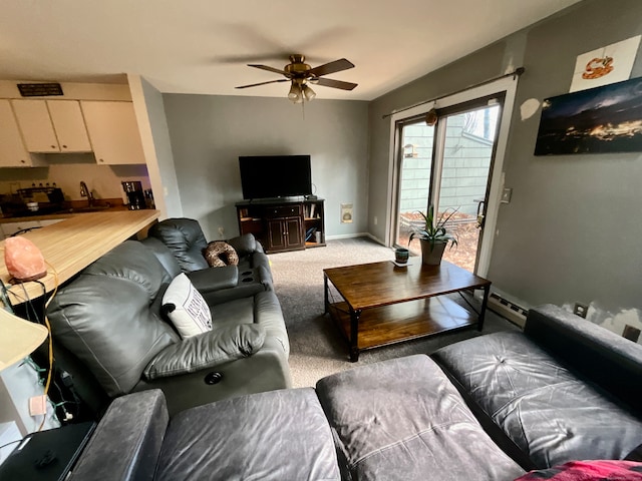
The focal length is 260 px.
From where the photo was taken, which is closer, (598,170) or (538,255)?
(598,170)

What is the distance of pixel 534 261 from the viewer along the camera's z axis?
2.11m

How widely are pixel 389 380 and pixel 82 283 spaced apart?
1.33 metres

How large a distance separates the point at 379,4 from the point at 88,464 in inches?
99.7

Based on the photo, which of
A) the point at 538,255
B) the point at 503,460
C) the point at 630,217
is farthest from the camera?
the point at 538,255

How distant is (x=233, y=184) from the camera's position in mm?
4062

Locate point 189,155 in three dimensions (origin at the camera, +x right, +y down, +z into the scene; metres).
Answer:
(-1.92, -1.23, 3.79)

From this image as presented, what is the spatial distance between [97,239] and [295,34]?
1997 mm

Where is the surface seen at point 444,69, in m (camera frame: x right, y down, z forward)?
(1.30, -1.79, 2.74)

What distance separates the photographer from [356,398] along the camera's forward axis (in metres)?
1.08

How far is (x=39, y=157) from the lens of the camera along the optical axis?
10.6 ft

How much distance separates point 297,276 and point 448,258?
1.95 meters

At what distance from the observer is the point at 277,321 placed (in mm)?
1592

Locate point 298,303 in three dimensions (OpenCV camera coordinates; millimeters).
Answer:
(-229, 637, 2652)

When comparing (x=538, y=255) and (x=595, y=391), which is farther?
(x=538, y=255)

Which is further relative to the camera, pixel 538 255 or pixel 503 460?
pixel 538 255

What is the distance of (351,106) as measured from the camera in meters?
4.24

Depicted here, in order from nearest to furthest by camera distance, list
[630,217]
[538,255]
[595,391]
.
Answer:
[595,391], [630,217], [538,255]

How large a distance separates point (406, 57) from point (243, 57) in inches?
60.7

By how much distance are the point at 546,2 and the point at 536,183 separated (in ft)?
3.83

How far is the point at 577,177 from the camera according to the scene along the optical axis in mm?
1771

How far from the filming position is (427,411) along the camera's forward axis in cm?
101

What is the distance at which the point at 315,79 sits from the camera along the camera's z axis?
7.78 ft
